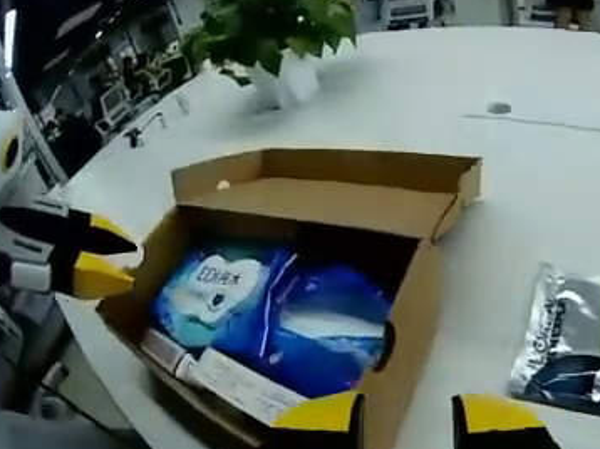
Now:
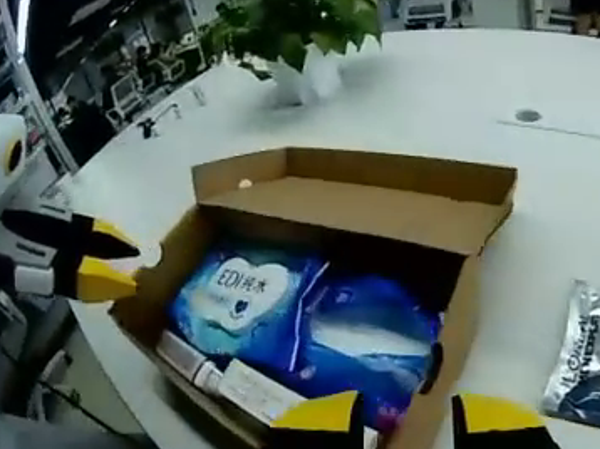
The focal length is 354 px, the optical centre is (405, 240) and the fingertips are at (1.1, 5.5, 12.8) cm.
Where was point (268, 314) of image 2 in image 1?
[242, 305]
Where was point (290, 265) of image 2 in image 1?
[262, 259]
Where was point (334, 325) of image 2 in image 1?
[302, 313]
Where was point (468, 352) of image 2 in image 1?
[432, 337]
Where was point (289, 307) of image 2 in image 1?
[260, 298]
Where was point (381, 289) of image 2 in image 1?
[345, 277]
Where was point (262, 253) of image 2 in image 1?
[238, 250]
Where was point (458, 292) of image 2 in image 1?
[412, 275]
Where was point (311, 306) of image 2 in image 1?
[281, 297]
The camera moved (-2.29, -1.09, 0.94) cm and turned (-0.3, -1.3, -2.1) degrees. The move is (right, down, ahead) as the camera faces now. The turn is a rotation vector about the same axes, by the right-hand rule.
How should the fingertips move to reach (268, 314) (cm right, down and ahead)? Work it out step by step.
Match in image 1: (242, 305)
Lens distortion: too large to triangulate
Estimated depth ≈ 26.3 cm
Right of the camera ≈ -10.9 cm
Down from the camera ≈ 5.9 cm
From the fingertips = (right, down, depth) − fingertips = (-10.9, 5.9, 26.3) − (1.1, 5.5, 12.8) = (-12.0, 0.4, 13.5) cm
Would closing now pinch that exact spot? no
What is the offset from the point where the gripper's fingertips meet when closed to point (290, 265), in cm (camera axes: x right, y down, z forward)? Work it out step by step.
Match in image 1: (262, 259)
Lens distortion: too large to triangulate
Estimated depth ≈ 29.4 cm
Right of the camera ≈ -9.9 cm
Down from the camera ≈ 2.2 cm
From the fingertips = (right, down, depth) − fingertips = (-9.9, 2.2, 29.4) − (1.1, 5.5, 12.8) = (-11.0, -3.3, 16.6) cm
Would closing now pinch that exact spot? no
